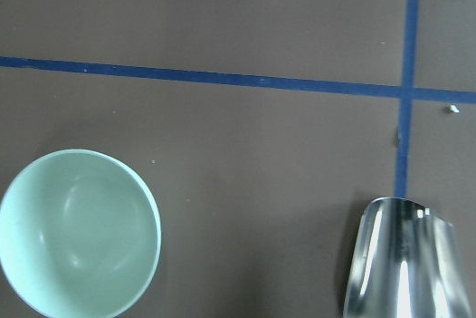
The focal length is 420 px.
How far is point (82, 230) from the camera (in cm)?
38.1
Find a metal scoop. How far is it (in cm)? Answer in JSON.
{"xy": [406, 268], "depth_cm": 33.2}
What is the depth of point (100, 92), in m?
0.392
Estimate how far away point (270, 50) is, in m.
0.375
